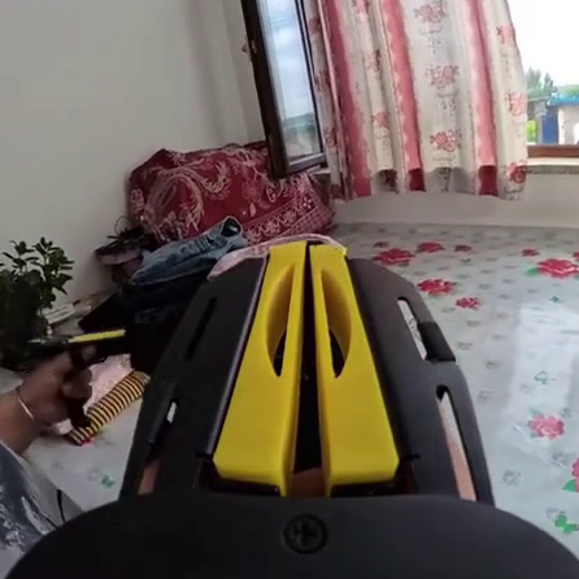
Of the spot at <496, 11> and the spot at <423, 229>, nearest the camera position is the spot at <496, 11>.
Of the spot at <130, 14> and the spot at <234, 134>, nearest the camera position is the spot at <130, 14>.
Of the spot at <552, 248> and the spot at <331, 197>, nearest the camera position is the spot at <552, 248>.
